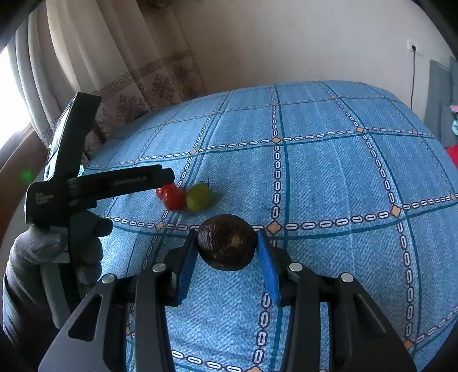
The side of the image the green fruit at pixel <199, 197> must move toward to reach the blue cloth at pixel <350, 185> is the right.
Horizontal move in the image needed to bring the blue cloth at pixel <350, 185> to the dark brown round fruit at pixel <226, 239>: left.
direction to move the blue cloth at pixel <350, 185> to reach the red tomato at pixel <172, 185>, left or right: left
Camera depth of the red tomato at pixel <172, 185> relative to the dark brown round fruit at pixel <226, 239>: farther.
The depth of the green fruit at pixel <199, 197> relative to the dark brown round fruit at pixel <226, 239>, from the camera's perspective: farther.
